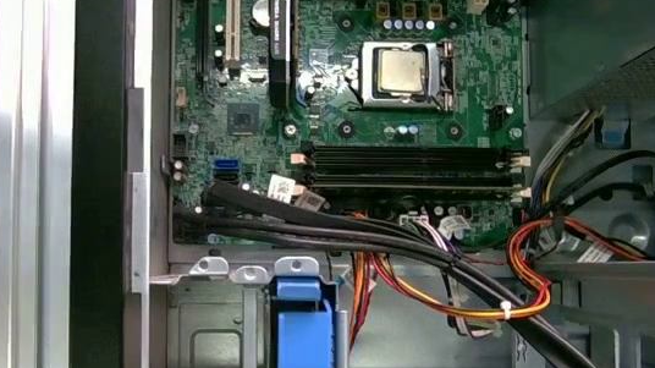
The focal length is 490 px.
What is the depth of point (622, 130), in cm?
34.5
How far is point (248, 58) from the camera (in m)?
0.333
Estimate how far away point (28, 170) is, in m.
0.346
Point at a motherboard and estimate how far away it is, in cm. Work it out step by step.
Location: (347, 81)
Opposite edges: (174, 99), (522, 99)
Size in pixels = 522 - 174 = 348 px
Real size ≈ 24.3 cm
Depth = focal length * real size / size in pixels = 490 * 24.3 / 348 = 34.2 cm
